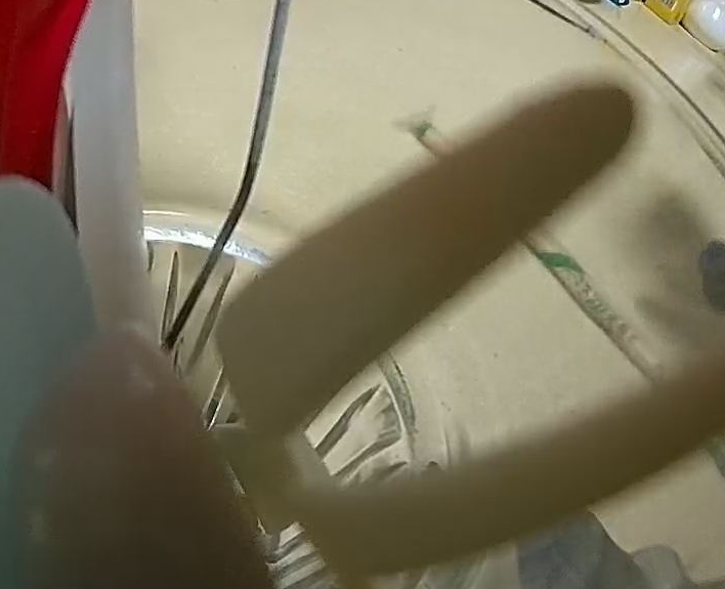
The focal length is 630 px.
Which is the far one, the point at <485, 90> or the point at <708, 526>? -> The point at <485, 90>
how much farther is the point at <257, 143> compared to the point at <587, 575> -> 4.9 cm
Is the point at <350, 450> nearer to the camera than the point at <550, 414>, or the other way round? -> The point at <350, 450>
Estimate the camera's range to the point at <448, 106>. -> 26.6 cm
